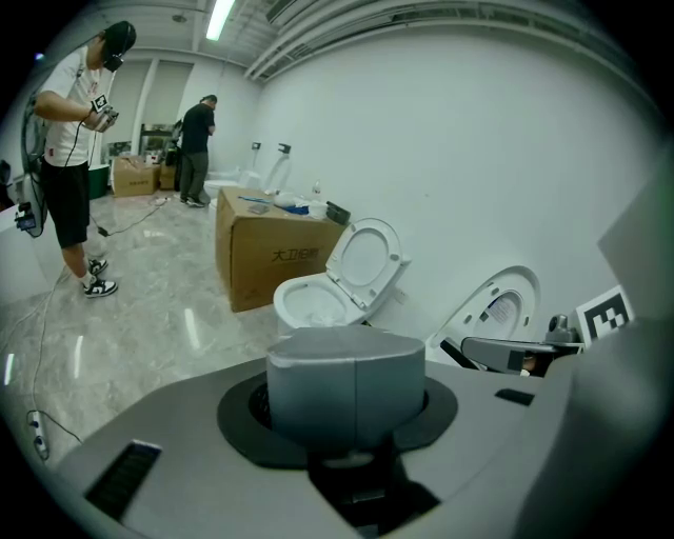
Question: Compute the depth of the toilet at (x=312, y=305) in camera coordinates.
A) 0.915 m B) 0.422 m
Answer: A

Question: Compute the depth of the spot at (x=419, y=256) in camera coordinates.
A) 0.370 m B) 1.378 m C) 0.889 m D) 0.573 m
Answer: C

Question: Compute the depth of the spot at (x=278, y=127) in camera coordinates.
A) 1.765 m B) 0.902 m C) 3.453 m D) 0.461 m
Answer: A

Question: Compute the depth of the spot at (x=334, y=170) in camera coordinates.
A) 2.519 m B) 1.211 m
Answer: B

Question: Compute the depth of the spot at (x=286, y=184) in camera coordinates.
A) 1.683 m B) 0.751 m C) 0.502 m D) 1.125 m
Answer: A

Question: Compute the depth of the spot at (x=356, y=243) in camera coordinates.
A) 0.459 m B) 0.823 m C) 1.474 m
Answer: B

